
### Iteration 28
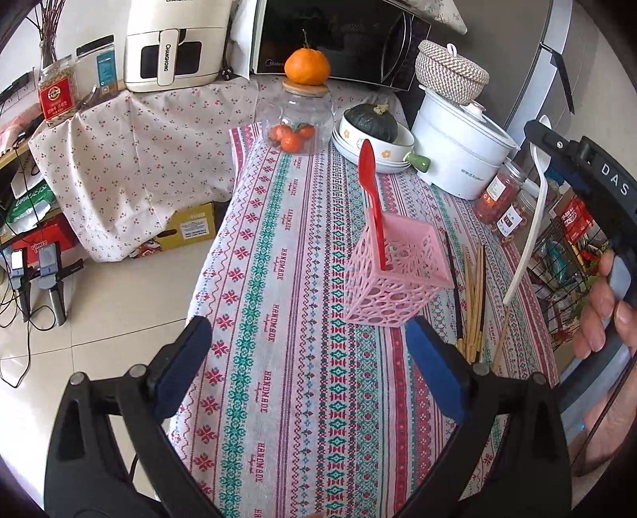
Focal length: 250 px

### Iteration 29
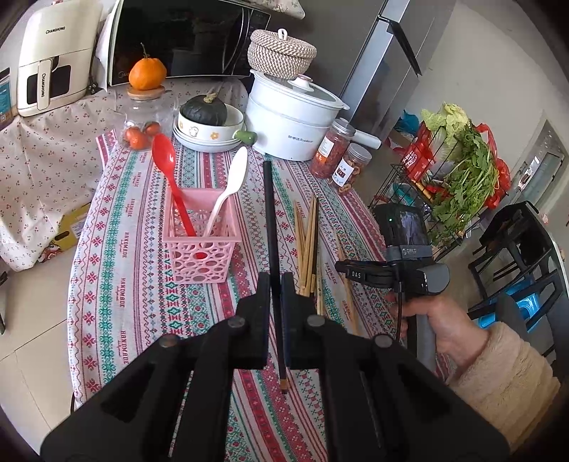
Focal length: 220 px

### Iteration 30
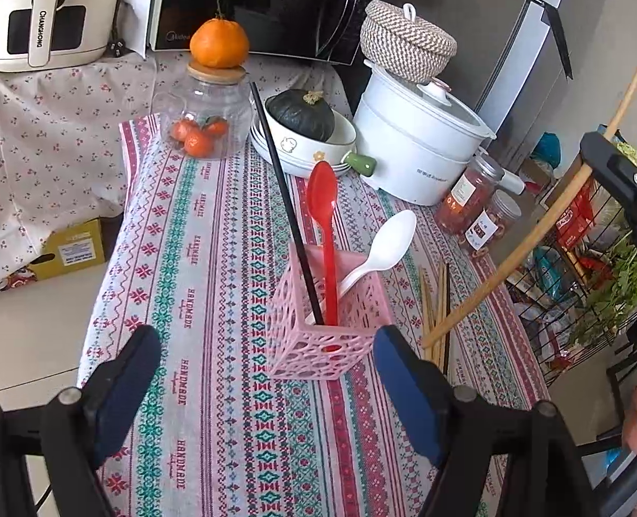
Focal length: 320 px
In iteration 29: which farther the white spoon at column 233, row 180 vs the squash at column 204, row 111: the squash

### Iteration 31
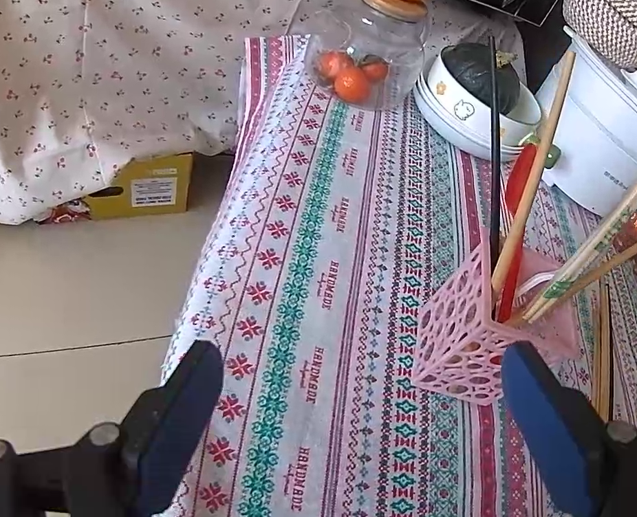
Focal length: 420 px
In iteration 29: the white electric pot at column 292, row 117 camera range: 42.5 cm
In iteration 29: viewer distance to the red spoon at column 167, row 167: 21.0 cm
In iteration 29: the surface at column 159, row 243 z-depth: 27.9 cm
